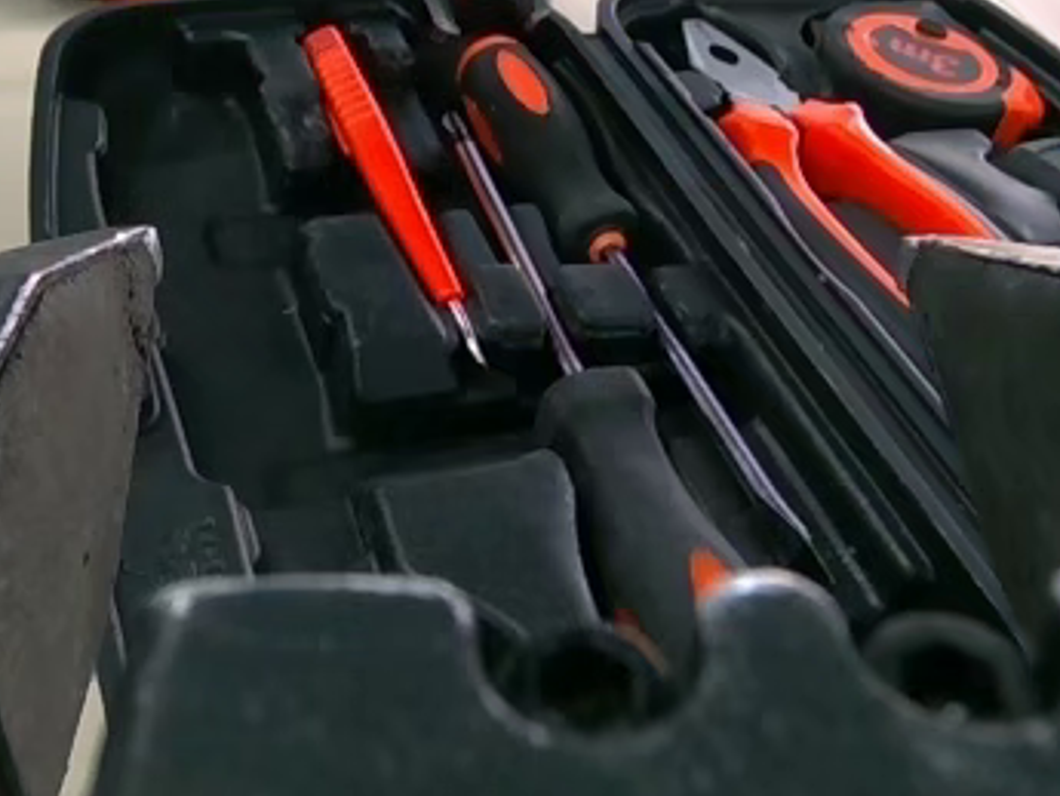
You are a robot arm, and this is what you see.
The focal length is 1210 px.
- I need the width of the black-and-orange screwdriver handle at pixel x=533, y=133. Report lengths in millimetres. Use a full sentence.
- For the black-and-orange screwdriver handle at pixel x=533, y=133, the width is 23 mm.
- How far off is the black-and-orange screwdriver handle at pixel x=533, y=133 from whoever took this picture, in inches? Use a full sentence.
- The camera is separated from the black-and-orange screwdriver handle at pixel x=533, y=133 by 11.5 in.
